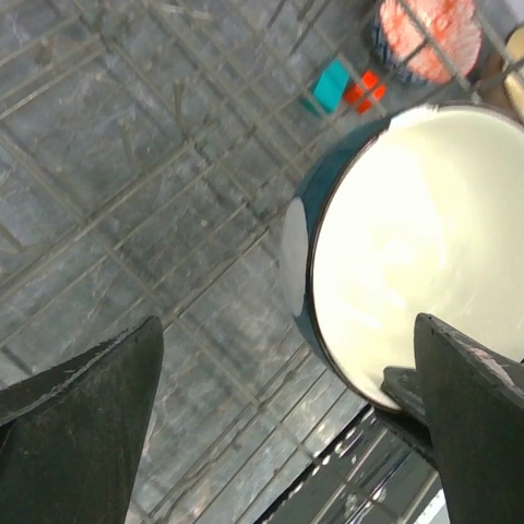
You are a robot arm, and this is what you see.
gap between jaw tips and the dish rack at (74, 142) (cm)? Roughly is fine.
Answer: 30
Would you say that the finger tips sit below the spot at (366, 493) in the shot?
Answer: Nope
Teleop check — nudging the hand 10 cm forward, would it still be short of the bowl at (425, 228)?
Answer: Nope
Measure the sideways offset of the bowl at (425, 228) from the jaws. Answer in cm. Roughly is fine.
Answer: right by 6
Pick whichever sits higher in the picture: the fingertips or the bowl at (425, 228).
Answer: The bowl at (425, 228)
